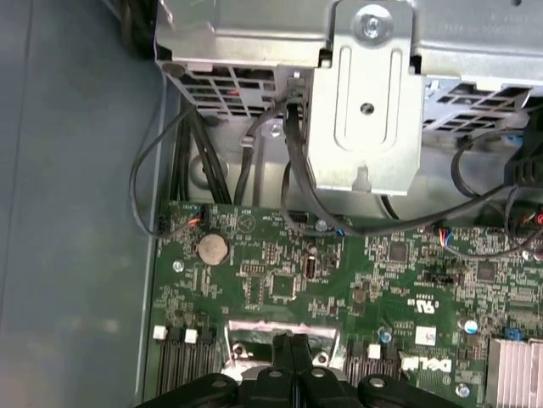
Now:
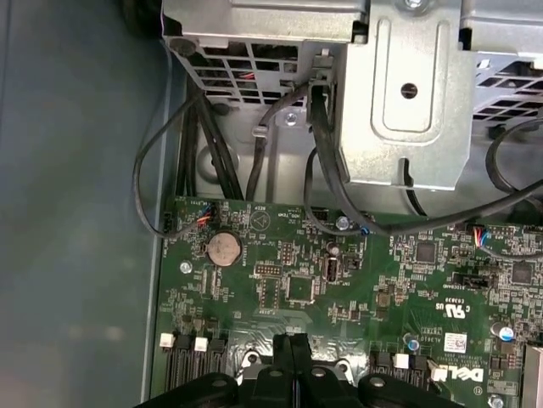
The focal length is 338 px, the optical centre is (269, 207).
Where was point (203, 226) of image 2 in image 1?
[194, 228]
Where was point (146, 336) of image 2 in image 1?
[141, 329]
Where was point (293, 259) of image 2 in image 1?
[277, 259]
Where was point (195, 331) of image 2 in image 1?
[186, 325]
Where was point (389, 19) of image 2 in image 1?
[350, 48]
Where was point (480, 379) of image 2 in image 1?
[449, 369]
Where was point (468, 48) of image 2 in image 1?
[419, 72]
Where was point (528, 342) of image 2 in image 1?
[492, 335]
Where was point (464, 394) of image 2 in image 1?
[434, 384]
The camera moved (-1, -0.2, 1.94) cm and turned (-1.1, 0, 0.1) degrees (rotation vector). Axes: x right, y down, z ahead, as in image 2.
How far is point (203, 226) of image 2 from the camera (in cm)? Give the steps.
Same point in image 1: (194, 228)
Lens distortion: small
Corrected for the turn = (194, 228) rotated by (1.1, 0, -0.1) degrees = (194, 222)
Parallax in x = 194 - 203 = -9 px, too small to triangulate
Estimated depth ≈ 21.1 cm
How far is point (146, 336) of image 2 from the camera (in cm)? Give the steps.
Same point in image 1: (141, 329)
Lens distortion: small
Corrected for the turn = (141, 329) rotated by (1.1, 0, -0.1) degrees = (142, 322)
Parallax in y = 322 - 336 = -14 px
Pixels from centre = 322 - 207 = 115 px
Depth = (focal length * move down - pixels from centre * move ahead) / parallax = (338 * (-0.2) - 115 * 1.94) / (-14) = (-67.6 - 223.1) / (-14) = -290.7 / (-14) = 20.8 cm
